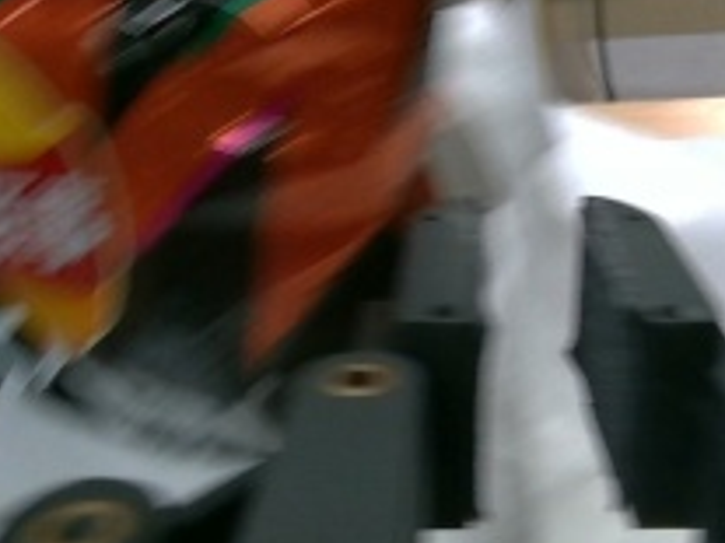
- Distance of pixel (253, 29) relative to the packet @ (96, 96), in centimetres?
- Just about 3.4 centimeters.
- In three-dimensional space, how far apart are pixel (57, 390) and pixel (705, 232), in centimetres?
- 22.3 centimeters or so.
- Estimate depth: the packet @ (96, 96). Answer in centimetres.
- Its depth is about 14.8 centimeters.
